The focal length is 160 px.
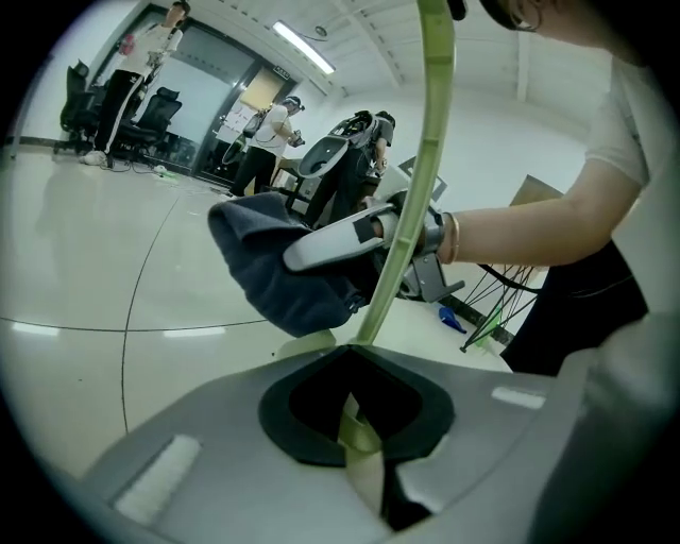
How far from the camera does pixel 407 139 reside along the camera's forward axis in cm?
160.0

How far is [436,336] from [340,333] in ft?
1.479

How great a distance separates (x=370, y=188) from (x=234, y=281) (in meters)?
1.362

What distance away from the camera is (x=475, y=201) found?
1.209m

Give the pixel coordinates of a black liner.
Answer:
(274, 417)

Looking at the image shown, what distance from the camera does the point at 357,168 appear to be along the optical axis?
126.3cm

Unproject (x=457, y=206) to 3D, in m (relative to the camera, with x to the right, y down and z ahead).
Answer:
(1.089, -0.619, 1.309)

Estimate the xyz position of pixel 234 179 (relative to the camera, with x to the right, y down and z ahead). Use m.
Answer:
(-2.059, -1.711, 2.415)

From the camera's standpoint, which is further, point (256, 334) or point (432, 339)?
point (432, 339)

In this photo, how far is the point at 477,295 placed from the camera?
3.827 feet

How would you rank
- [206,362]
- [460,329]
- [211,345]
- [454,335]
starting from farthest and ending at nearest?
[460,329], [454,335], [211,345], [206,362]

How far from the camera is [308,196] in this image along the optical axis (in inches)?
84.38

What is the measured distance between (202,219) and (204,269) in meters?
0.421

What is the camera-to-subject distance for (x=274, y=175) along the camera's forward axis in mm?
2344

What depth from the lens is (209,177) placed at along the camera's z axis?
6.791ft

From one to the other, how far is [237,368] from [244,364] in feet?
0.034

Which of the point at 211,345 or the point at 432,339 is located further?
the point at 432,339

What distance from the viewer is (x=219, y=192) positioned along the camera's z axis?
1432mm
